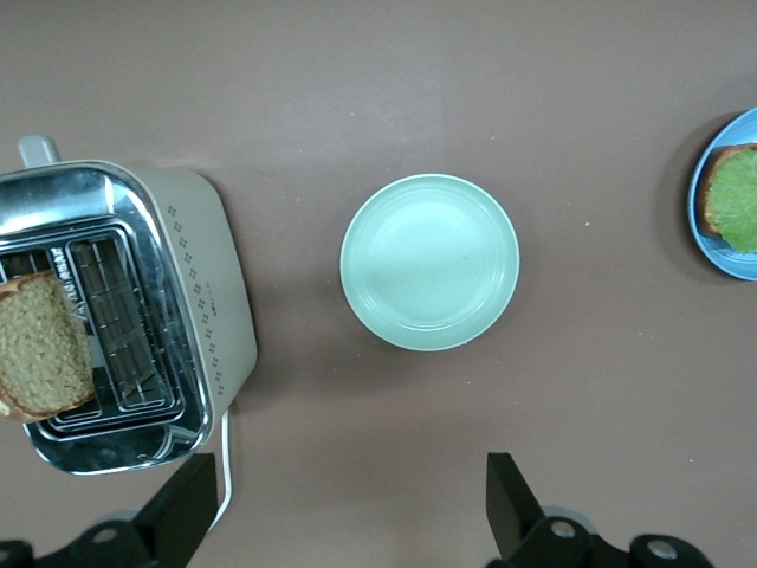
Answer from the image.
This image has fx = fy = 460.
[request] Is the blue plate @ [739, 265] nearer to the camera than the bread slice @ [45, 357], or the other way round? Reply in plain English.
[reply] That's the bread slice.
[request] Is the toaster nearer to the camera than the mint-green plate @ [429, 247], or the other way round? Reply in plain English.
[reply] That's the toaster.
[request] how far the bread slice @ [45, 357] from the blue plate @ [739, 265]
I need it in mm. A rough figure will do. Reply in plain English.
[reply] My estimate is 701 millimeters.
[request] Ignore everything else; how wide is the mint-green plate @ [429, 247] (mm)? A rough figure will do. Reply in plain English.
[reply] Something like 198 millimeters.
